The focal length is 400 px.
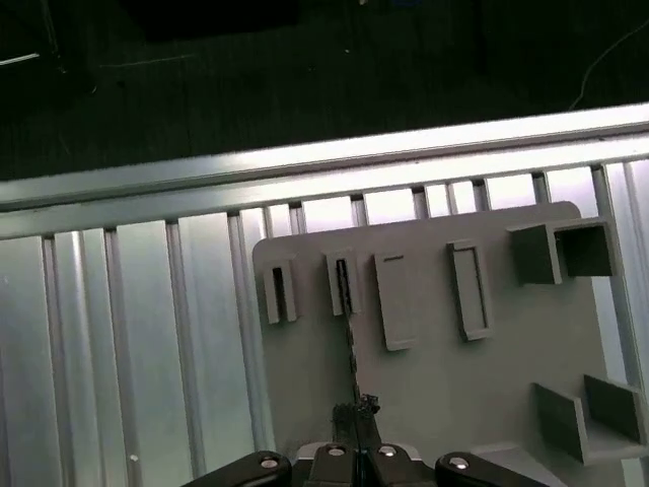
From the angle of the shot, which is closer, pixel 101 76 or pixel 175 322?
pixel 175 322

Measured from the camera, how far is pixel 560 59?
3.646ft

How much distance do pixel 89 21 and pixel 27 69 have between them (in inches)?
8.22

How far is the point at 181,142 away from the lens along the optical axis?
106.6 cm

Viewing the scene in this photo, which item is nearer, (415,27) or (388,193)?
(388,193)

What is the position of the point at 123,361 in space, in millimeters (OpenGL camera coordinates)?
(-124, -70, -247)

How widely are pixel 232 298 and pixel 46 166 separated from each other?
3.569ft

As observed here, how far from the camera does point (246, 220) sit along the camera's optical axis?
0.833 feet

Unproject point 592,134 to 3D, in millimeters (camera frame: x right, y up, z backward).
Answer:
(180, 77, -266)

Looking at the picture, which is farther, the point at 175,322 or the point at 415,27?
the point at 415,27

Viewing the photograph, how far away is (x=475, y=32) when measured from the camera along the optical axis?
3.630ft

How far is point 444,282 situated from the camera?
247 mm

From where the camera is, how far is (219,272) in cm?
25.1

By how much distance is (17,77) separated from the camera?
1.064m

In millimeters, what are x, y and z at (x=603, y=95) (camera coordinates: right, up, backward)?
(787, 429, -1113)

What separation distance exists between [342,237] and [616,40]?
133.1 centimetres

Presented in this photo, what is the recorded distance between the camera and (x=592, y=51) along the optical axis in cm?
111.8

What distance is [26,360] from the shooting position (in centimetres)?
24.5

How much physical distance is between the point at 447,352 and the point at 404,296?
4.5 cm

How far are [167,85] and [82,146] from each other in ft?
0.915

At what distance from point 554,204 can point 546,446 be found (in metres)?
0.150
